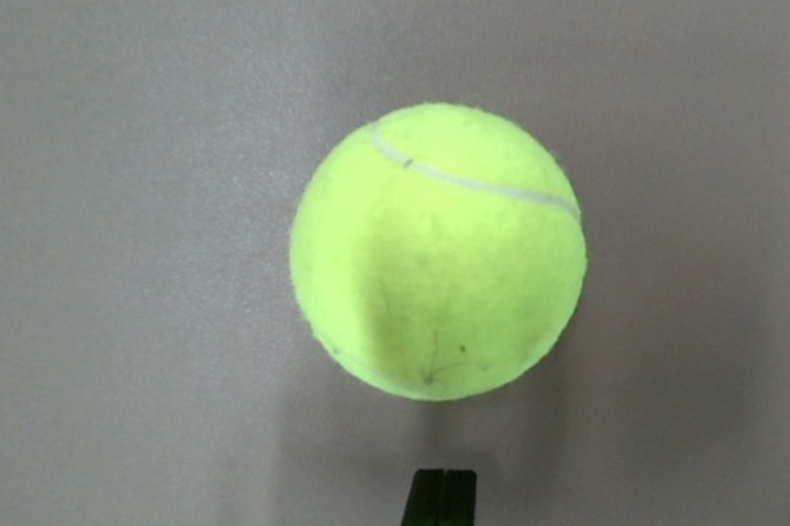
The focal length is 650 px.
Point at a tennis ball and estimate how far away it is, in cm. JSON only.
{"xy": [439, 247], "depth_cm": 12.6}
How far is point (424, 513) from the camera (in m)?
0.139
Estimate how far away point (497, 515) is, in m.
0.181
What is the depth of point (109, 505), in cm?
17.1
